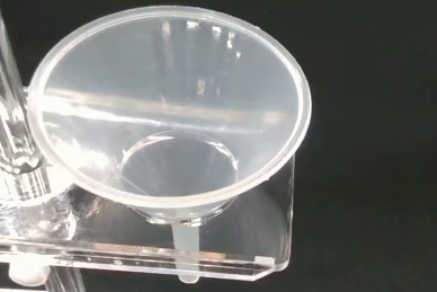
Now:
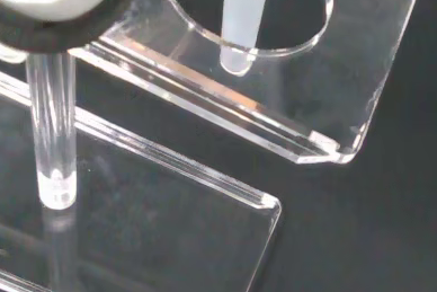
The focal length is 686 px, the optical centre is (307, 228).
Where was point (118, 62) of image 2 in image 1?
[112, 261]
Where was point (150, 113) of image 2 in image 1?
[145, 275]
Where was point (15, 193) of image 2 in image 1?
out of view
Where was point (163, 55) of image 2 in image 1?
[141, 248]
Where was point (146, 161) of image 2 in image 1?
out of view
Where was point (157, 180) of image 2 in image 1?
out of view
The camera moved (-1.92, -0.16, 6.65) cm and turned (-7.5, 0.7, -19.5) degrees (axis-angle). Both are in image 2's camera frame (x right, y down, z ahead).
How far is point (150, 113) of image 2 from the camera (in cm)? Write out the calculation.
In image 1: (145, 275)
Lens distortion: small
With the camera's turn undone = (145, 275) rotated by (7.5, -0.7, 19.5) degrees = (144, 128)
Shift in y = 128 - 113 = 15 px
Pixels from centre = 128 - 228 = -100 px
Depth = (focal length × move down - pixels from centre × move ahead) / shift = (686 × (-0.16) - (-100) × 6.65) / 15 = (-109.76 - (-665)) / 15 = 555.24 / 15 = 37.0 cm
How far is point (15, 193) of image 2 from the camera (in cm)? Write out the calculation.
In image 1: out of view, so can't triangulate
Depth ≈ 32.3 cm
